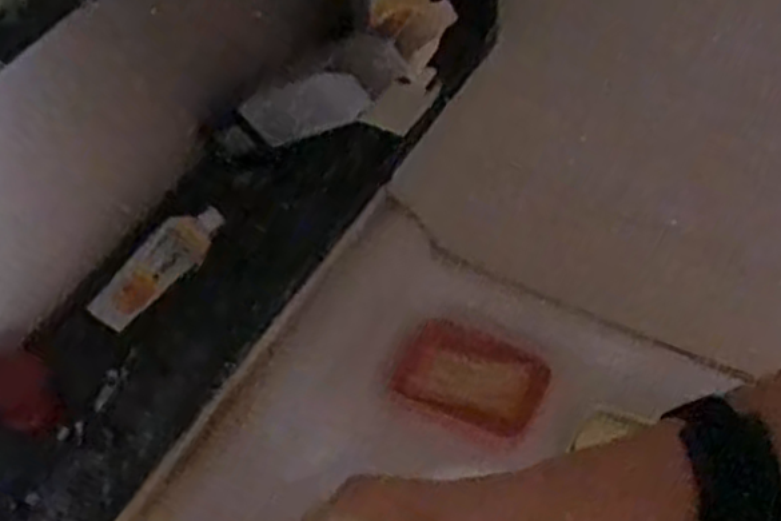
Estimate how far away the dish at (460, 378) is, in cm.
84.7
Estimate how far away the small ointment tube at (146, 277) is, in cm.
53.0
